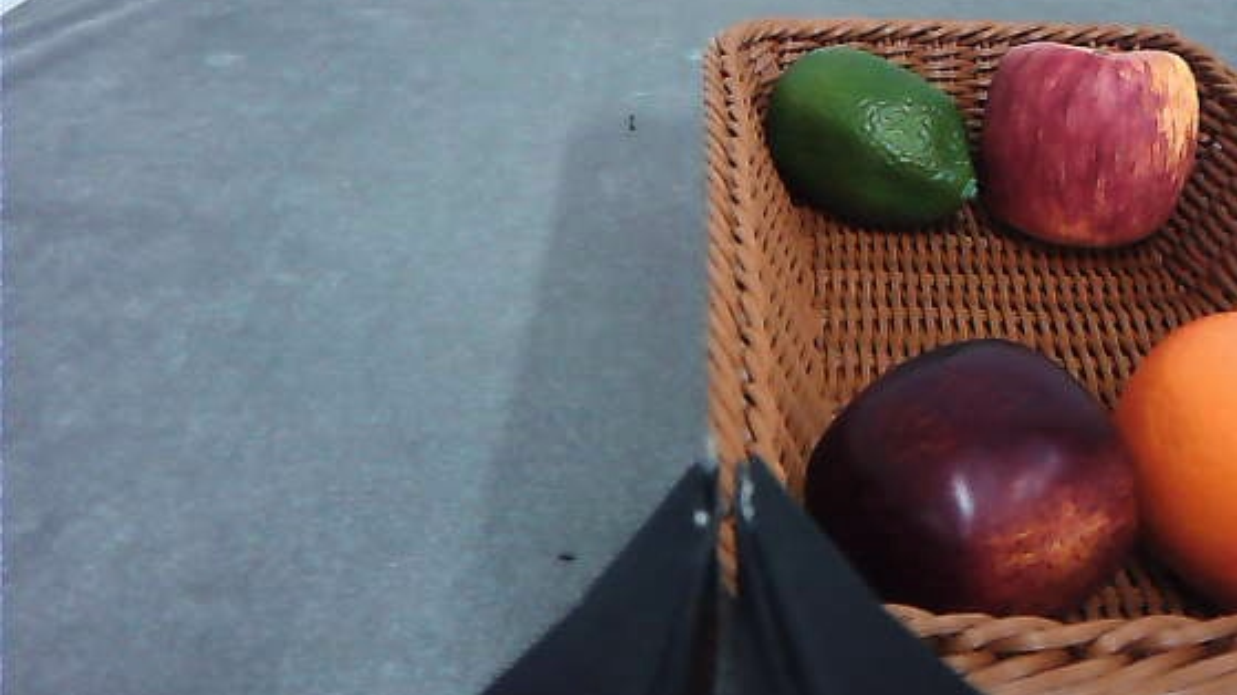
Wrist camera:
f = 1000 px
Would shoving the dark purple fruit at [970, 483] rightward bring it closer to the middle of the picture? No.
Which way should a virtual pan shift the view, right or left, so that the green avocado drifts toward the edge? Left.
After turning this image a quarter turn counterclockwise, is the green avocado above or below the red apple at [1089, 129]? Below.
In the OpenGL convention, where the camera looks down the negative z axis, which object has a z value nearer to zero, the dark purple fruit at [970, 483] or the green avocado? The dark purple fruit.
For which would a laser rangefinder at the camera measure a shorter light flight time: the red apple or the dark purple fruit at [970, 483]? The dark purple fruit.
Moving your eyes downward from the top of the picture, which do you hit first: the red apple or the dark purple fruit at [970, 483]? The red apple.
